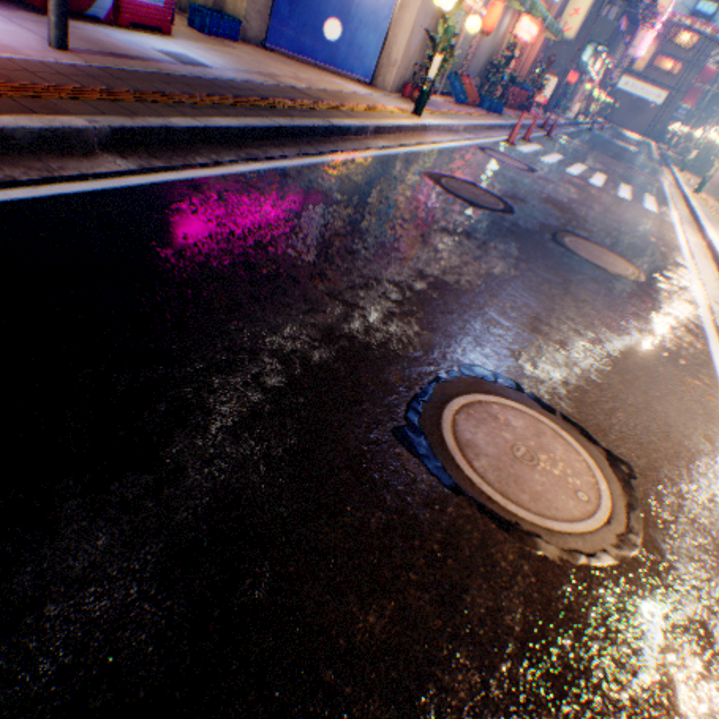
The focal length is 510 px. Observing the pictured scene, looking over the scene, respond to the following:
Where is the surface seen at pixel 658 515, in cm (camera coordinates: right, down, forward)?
(170, 91, 298)

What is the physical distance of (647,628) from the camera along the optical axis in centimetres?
225

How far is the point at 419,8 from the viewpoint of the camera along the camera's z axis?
1224 cm

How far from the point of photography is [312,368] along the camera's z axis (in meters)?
2.91

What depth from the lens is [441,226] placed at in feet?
20.2

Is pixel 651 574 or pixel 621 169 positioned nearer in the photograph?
pixel 651 574

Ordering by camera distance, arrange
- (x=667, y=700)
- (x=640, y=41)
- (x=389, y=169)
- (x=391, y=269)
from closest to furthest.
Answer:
1. (x=667, y=700)
2. (x=391, y=269)
3. (x=389, y=169)
4. (x=640, y=41)

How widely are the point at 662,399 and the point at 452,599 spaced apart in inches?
127

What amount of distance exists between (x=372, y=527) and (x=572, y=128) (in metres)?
36.8

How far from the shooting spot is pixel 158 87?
593 cm

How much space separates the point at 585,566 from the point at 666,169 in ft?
116

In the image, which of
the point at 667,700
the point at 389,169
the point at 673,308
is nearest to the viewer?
the point at 667,700

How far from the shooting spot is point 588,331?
504 centimetres

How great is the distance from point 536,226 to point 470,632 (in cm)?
704

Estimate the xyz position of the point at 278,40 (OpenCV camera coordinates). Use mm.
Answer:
(-1833, -7014, 11506)

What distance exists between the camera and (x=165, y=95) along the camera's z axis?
18.7 feet

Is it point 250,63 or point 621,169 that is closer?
point 250,63

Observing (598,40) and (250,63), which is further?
(598,40)

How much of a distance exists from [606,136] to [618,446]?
43910 millimetres

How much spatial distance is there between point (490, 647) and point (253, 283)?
2.57 metres

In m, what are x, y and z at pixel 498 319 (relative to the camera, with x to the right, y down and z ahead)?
(1.18, -0.33, 4.48)

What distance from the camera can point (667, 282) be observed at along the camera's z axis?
7931mm

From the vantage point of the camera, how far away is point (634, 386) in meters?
4.36
